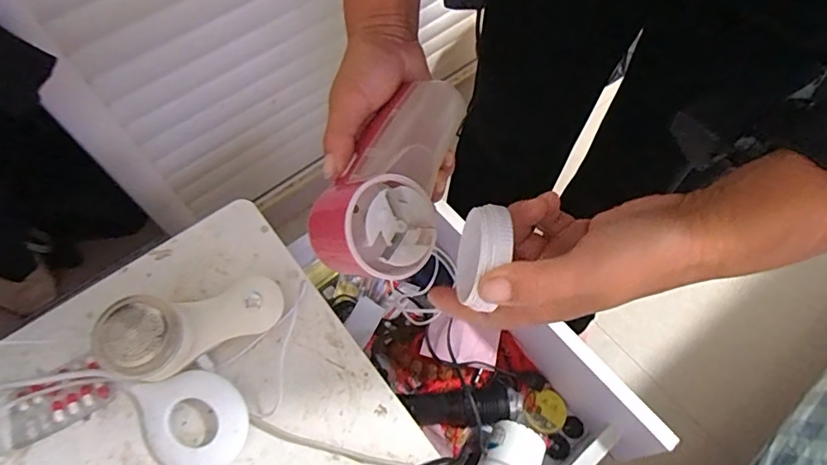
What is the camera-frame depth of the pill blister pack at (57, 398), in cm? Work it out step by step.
Edges: (0, 439), (114, 386)
True size across the line of sight ≈ 11.1 cm
Apparent size = √((114 − 0)² + (439 − 386)²) = 126 px
Focal length ≈ 500 px
Depth = focal length × true size ÷ apparent size = 500 × 11.1 ÷ 126 = 44.0 cm
